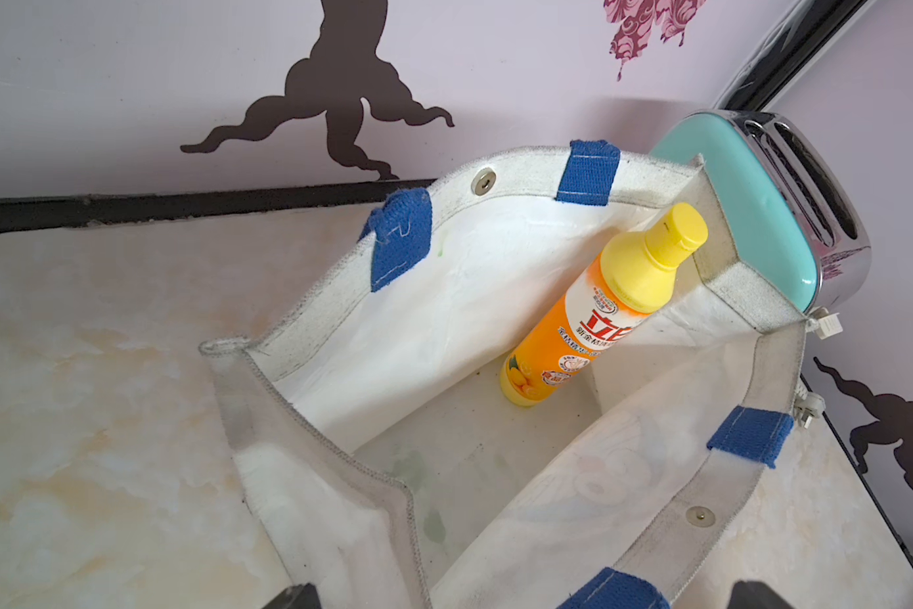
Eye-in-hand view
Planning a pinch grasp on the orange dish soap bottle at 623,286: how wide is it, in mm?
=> Roughly 51 mm
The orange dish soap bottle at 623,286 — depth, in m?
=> Roughly 0.284 m
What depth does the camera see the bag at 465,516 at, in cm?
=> Roughly 38.3 cm
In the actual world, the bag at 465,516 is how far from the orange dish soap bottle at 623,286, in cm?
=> Roughly 22.8 cm
